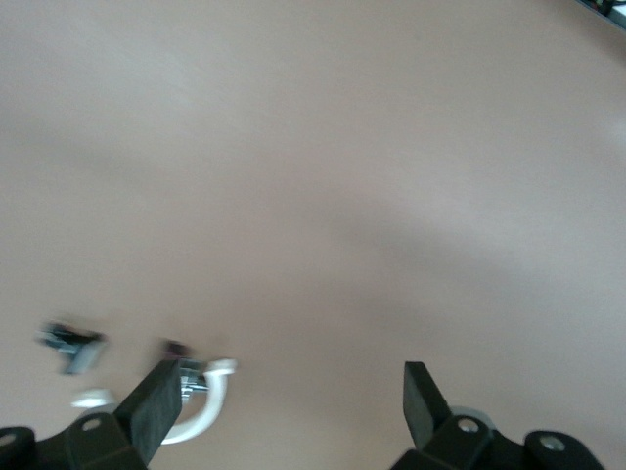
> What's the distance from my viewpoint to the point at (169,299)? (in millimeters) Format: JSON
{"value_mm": 476}
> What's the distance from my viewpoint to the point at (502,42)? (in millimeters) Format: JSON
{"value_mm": 436}
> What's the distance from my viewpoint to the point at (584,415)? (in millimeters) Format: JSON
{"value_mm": 581}
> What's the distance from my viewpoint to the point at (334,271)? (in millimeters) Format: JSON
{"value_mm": 487}
